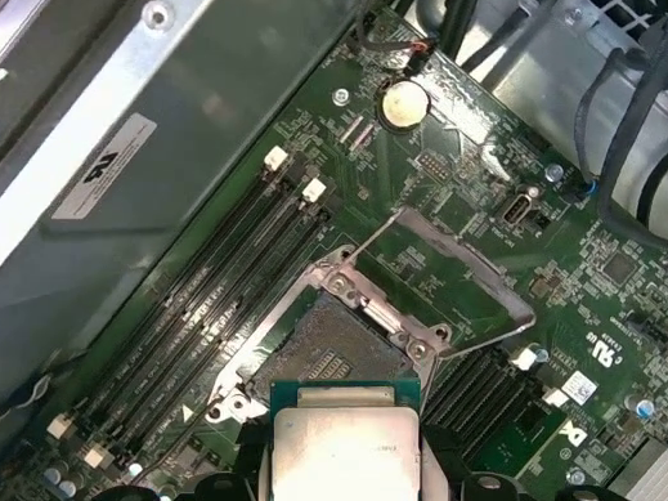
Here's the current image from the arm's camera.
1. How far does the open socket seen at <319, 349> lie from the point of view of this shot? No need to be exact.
23 centimetres.
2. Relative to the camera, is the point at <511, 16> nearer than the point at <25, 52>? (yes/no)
No.
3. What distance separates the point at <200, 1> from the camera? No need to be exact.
8 centimetres.
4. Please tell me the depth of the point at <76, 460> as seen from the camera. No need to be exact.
23 centimetres.
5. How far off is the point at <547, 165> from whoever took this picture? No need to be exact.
23 centimetres.
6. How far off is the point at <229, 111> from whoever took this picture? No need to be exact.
17 centimetres.
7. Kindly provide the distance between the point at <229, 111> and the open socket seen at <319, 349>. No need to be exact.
11 centimetres.
